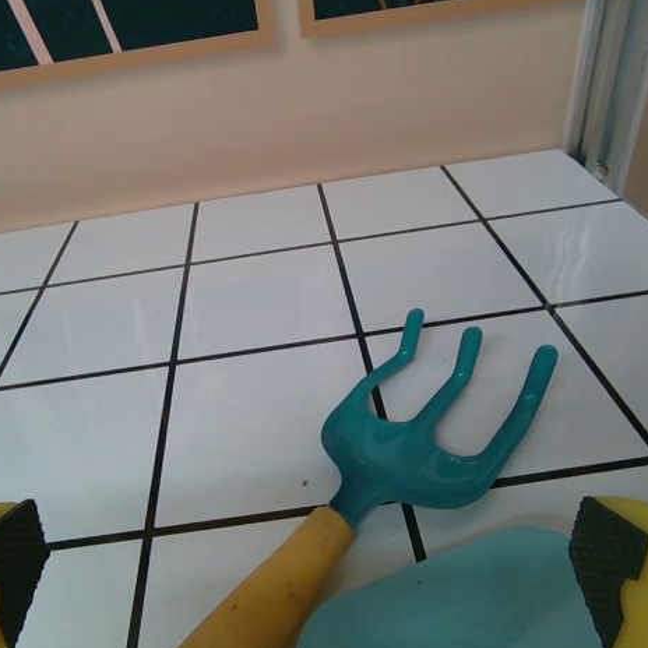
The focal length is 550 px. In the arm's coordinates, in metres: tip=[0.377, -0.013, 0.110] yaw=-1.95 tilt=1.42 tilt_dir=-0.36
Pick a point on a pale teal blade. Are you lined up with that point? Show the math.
Pale teal blade: at (462, 606)
Where the gripper would land if lowered vertically: below the image
Error right in the image ≈ 0.036 m
Error up in the image ≈ 0.029 m
Image right, in the arm's axes = (cos(yaw), sin(yaw)) = (cos(-1.95), sin(-1.95)) = (-0.370, -0.929)
Image up, in the arm's axes = (-sin(yaw), cos(yaw)) = (0.929, -0.370)
Move = error right × image right + error up × image up = 0.036 × (-0.370, -0.929) + 0.029 × (0.929, -0.370) = (0.014, -0.044) m
New position = tip + move = (0.377, -0.013) + (0.014, -0.044) = (0.391, -0.057) m
Length of the move = √(0.014² + (-0.044)²) = 0.046 m
Lined up (within 0.02 m)? 0.046 ≥ 0.02, so no
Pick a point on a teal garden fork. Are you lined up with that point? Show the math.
Teal garden fork: at (407, 458)
Where the gripper would land if lowered vertically: below the image
Error right in the image ≈ 0.030 m
Error up in the image ≈ 0.090 m
Image right, in the arm's axes = (cos(yaw), sin(yaw)) = (cos(-1.95), sin(-1.95)) = (-0.370, -0.929)
Image up, in the arm's axes = (-sin(yaw), cos(yaw)) = (0.929, -0.370)
Move = error right × image right + error up × image up = 0.030 × (-0.370, -0.929) + 0.090 × (0.929, -0.370) = (0.073, -0.061) m
New position = tip + move = (0.377, -0.013) + (0.073, -0.061) = (0.450, -0.074) m
Length of the move = √(0.073² + (-0.061)²) = 0.095 m
Lined up (within 0.02 m)? 0.095 ≥ 0.02, so no
